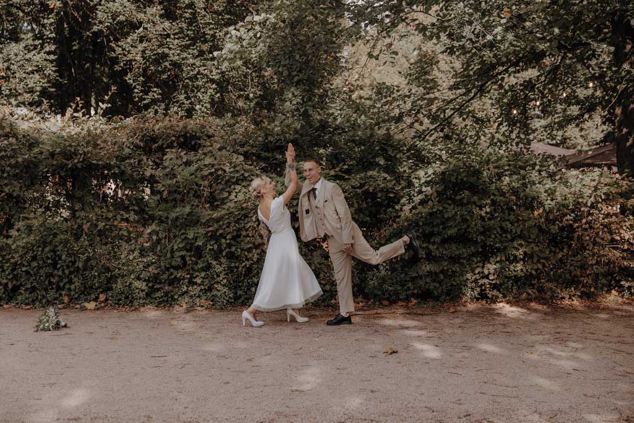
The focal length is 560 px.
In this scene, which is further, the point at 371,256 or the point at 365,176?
the point at 365,176

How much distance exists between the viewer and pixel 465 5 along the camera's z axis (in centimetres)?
995

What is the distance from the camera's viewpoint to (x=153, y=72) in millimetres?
19500

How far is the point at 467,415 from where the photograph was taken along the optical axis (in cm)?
421

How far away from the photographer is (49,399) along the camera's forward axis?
15.0 feet

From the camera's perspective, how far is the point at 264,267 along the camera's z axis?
7.56 metres

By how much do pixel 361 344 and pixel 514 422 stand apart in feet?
8.16

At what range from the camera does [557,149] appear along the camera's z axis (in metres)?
17.1

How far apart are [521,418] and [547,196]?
5.16 meters

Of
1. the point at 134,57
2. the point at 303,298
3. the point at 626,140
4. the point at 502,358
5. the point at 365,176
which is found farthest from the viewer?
the point at 134,57

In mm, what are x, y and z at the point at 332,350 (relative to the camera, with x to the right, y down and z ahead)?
(165, 1516, 6125)

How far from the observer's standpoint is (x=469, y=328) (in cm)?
714

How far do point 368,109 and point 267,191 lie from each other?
399cm

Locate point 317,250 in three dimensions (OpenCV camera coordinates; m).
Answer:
(0.00, 0.61, 8.75)

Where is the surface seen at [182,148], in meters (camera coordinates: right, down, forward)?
(-2.32, -1.08, 9.68)

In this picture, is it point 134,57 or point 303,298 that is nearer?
point 303,298

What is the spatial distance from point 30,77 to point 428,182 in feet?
49.2

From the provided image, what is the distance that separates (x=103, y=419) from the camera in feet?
13.6

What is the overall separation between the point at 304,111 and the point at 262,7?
232 centimetres

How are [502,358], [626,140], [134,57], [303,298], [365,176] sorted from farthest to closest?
[134,57] > [626,140] > [365,176] > [303,298] > [502,358]

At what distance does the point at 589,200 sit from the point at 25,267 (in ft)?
28.4

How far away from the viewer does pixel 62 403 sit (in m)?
4.50

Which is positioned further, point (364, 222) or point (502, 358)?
point (364, 222)
